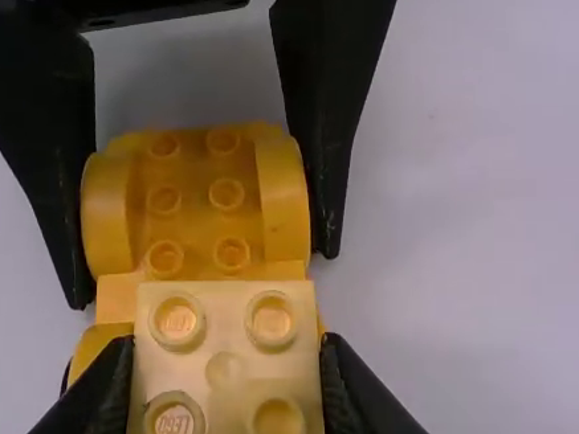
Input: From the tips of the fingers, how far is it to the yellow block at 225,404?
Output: ~1.0 cm.
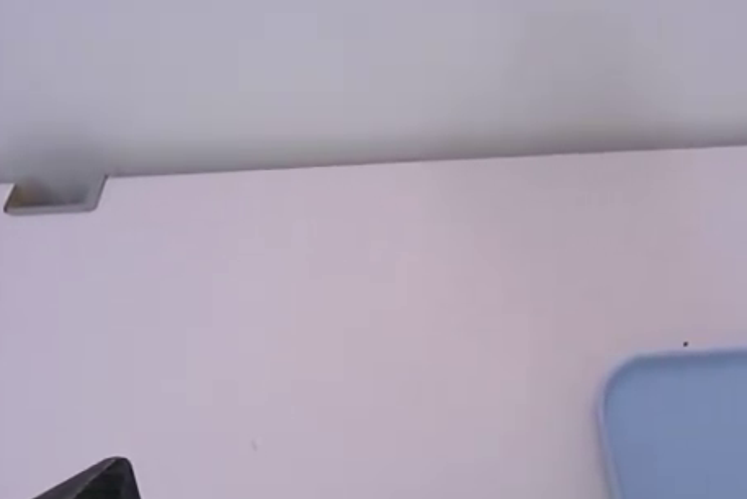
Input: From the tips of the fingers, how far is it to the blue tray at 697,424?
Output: ~28.6 cm.
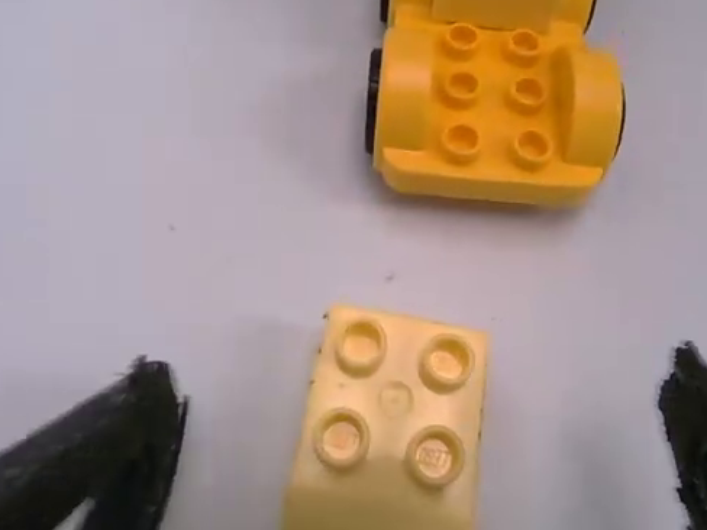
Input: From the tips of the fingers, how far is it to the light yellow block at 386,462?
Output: ~1.3 cm.
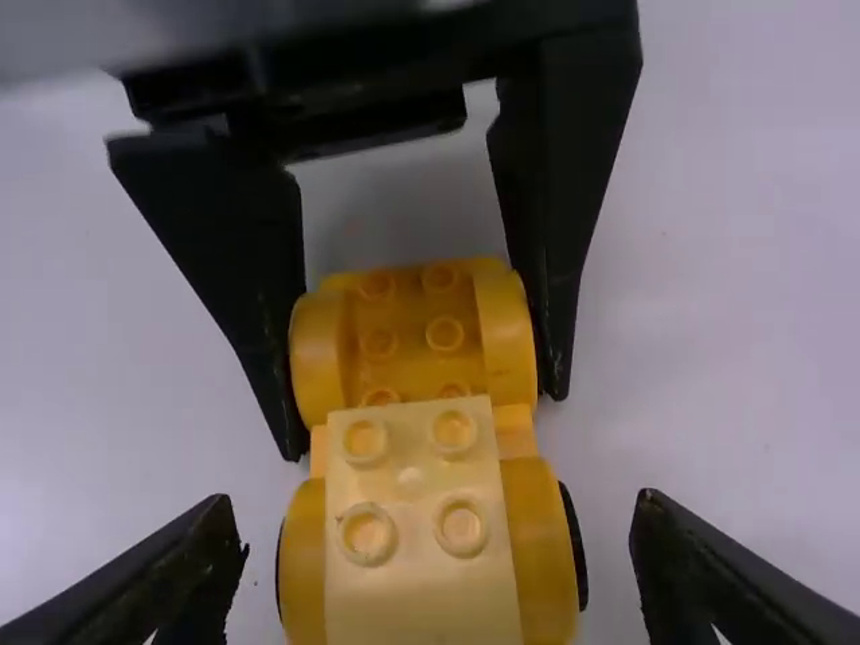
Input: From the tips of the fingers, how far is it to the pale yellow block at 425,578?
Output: ~1.0 cm.
